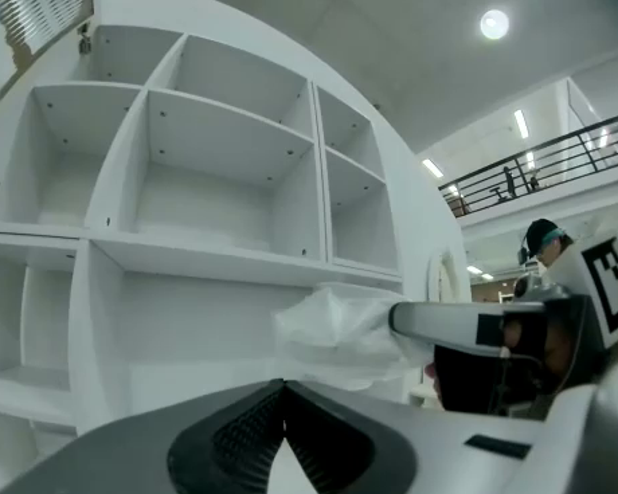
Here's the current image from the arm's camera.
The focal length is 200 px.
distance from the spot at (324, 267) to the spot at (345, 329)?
27.0 cm.
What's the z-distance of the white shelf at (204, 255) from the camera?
30.1 cm.
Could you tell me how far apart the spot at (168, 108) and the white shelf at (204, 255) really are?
34.9 cm.
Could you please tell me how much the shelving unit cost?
I'm afraid the photo can't show what the shelving unit cost.
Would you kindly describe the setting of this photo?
It is a bright indoor space with white shelving and a railed upper level.
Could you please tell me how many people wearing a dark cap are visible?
Just one person.
